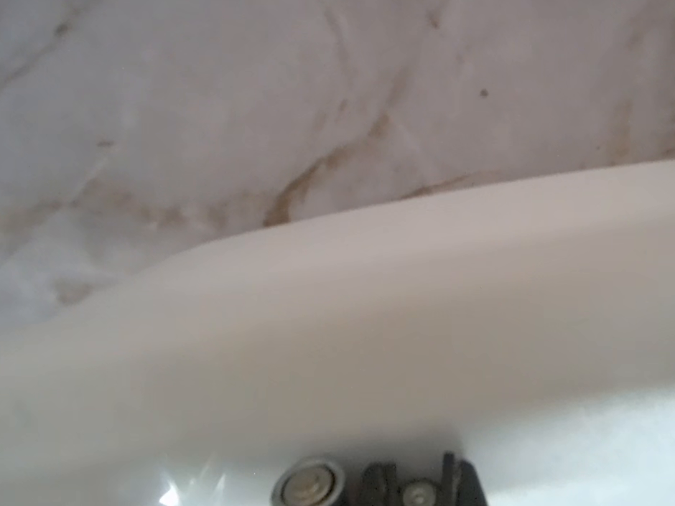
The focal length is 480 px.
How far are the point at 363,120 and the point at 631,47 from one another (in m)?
0.046

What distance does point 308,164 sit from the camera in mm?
86

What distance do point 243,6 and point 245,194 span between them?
1.15 inches

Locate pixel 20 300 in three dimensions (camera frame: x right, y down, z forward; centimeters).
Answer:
(-5.8, 0.8, 10.3)

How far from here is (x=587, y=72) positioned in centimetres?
7.3

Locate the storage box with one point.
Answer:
(411,304)

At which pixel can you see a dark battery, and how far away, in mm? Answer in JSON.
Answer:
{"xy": [416, 501], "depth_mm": 88}

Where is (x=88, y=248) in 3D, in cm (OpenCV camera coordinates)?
(-4.4, -0.1, 9.7)

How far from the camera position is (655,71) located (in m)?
0.071

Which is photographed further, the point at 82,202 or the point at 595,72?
the point at 82,202

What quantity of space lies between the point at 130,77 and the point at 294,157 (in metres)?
0.029

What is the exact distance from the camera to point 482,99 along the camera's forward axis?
77 millimetres

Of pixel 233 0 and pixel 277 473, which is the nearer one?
pixel 233 0

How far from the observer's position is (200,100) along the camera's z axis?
0.085 metres

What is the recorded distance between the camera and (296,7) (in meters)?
0.078

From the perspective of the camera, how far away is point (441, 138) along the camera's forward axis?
0.080 metres

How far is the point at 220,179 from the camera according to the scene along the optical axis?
0.292 feet

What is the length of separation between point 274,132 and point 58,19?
0.038 meters
